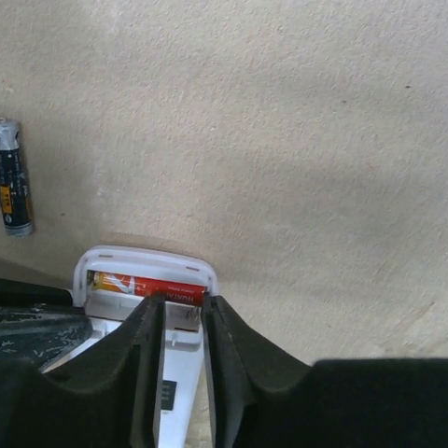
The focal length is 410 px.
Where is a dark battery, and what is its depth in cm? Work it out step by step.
Position in the image: (10, 177)
Edges: (3, 117), (20, 235)
Size in the image = sqrt((20 - 3)^2 + (235 - 117)^2) = 119 px
Real size ≈ 4.2 cm
Distance from the camera = focal length * real size / size in the image = 410 * 4.2 / 119 = 14.5 cm
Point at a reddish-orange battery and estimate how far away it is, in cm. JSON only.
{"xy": [145, 287], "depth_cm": 15.4}
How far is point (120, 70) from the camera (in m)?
0.13
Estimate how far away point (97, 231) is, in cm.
15.8
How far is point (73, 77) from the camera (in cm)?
13.4
